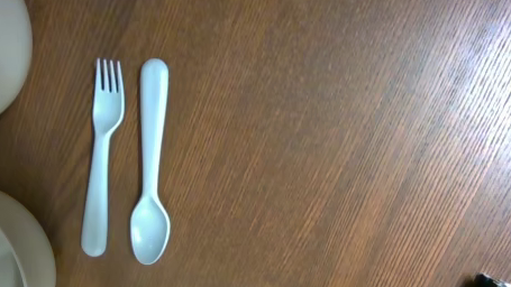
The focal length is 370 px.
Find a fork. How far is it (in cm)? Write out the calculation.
Pixel: (108, 112)
Opposite edges: (95, 256), (112, 61)
Span in the image = sqrt((112 - 95)^2 + (256 - 61)^2) = 196 px
Actual span ≈ 16.2 cm
Depth = focal length * actual span / span in the image = 370 * 16.2 / 196 = 30.6 cm
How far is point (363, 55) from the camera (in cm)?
26.3
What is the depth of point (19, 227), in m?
0.271
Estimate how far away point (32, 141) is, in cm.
30.7
